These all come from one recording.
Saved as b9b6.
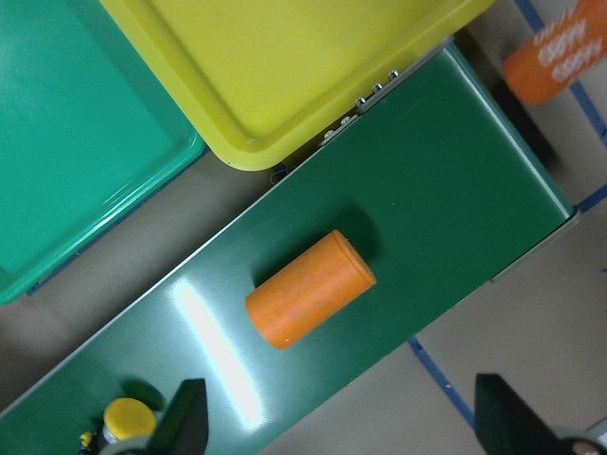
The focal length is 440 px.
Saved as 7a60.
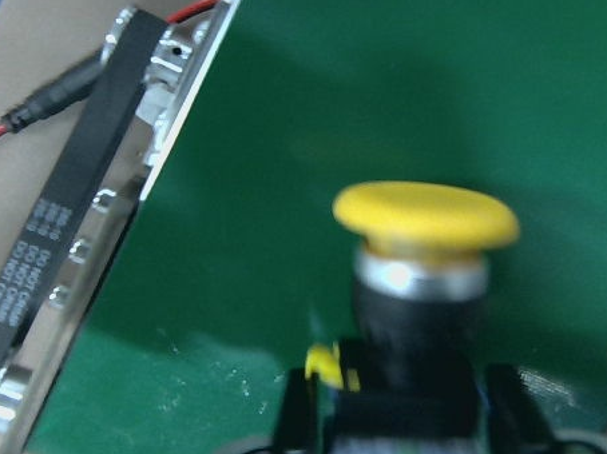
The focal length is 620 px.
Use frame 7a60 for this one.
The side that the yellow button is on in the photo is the right.
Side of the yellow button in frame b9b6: left.
